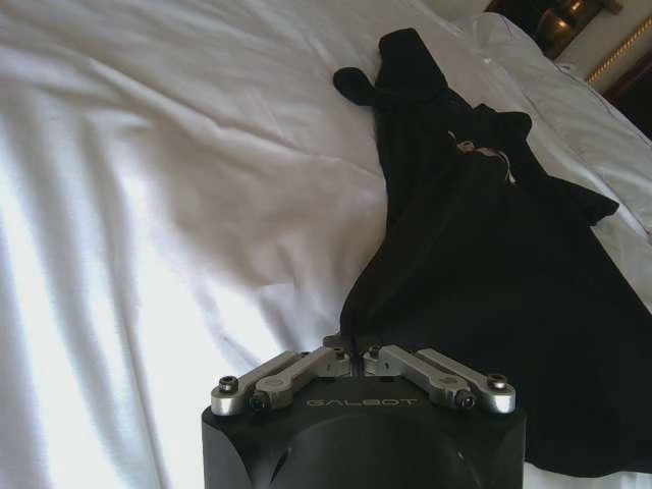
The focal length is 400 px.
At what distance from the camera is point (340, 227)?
311 millimetres

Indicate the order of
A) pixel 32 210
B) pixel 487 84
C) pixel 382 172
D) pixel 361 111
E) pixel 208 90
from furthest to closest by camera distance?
pixel 487 84 → pixel 361 111 → pixel 382 172 → pixel 208 90 → pixel 32 210

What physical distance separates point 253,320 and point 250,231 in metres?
0.063

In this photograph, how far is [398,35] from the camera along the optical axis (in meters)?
0.606

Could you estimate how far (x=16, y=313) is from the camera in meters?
0.183

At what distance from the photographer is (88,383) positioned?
185mm

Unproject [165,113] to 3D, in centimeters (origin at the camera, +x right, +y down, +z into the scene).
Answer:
(-11.8, -10.0, 29.0)

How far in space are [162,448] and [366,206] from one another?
228 millimetres

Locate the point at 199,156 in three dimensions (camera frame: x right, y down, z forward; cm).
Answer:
(-9.1, -6.7, 28.4)

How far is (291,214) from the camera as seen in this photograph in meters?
0.296

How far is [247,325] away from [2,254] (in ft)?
0.406

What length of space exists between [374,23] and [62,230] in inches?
30.14

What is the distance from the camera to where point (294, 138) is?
0.354 metres

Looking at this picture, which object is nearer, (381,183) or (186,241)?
(186,241)

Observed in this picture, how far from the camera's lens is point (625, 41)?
2.127 meters

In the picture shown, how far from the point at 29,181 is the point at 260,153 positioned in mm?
158

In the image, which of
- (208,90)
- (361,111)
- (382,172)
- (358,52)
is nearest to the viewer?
(208,90)

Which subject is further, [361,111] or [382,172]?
[361,111]

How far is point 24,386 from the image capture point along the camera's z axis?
0.567ft

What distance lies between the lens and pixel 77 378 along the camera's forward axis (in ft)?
0.603

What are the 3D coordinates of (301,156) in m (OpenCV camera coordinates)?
(-0.023, -0.080, 0.343)

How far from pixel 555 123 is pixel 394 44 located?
73.6 centimetres

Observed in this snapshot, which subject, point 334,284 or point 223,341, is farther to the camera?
point 334,284
